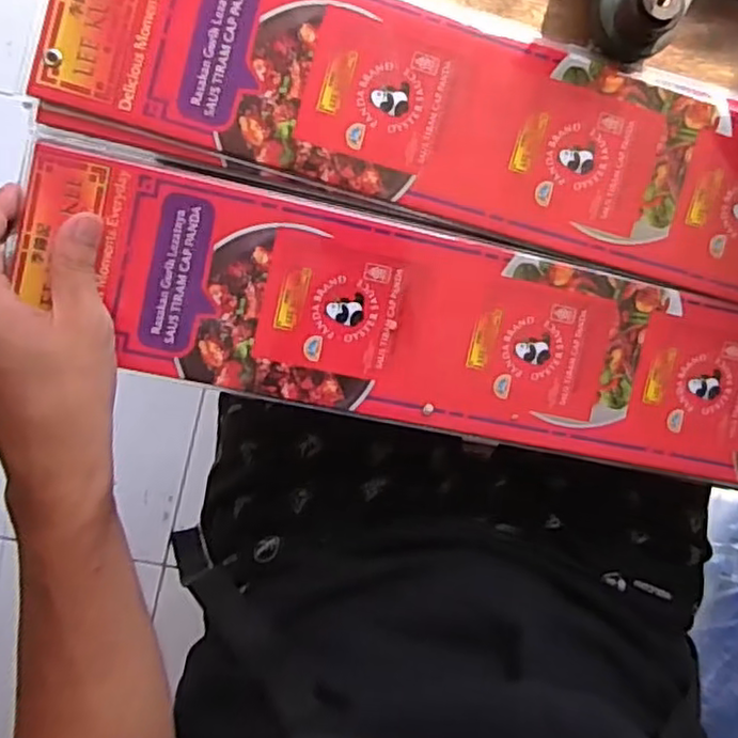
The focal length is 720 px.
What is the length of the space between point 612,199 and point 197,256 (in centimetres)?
23.6

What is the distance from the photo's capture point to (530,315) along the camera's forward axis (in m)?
0.409

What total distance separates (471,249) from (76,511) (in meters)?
0.241

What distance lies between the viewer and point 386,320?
0.407 m

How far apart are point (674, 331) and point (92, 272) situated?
328 mm

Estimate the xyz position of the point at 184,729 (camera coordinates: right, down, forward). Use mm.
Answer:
(-117, 231, 504)

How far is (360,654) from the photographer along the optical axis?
1.507 ft

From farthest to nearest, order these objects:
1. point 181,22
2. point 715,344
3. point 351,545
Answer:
point 351,545
point 715,344
point 181,22

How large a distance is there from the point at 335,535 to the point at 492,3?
0.358m

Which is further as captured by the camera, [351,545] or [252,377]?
[351,545]

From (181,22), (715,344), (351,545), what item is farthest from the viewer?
(351,545)

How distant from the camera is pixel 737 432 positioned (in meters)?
0.429

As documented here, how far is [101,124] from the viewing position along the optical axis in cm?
37.9

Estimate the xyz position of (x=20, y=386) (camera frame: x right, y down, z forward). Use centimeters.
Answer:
(-15.9, 0.6, 35.2)

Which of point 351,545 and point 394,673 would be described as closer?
point 394,673

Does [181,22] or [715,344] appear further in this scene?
[715,344]

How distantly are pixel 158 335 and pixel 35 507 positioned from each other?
0.101 m

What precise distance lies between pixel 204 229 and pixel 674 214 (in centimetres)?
26.7

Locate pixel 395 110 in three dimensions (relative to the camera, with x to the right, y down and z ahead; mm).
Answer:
(15, -142, 384)

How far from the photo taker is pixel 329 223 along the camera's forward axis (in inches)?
15.53

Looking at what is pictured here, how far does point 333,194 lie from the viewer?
15.42 inches

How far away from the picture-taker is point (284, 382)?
16.11 inches

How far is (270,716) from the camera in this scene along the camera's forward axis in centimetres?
45.3
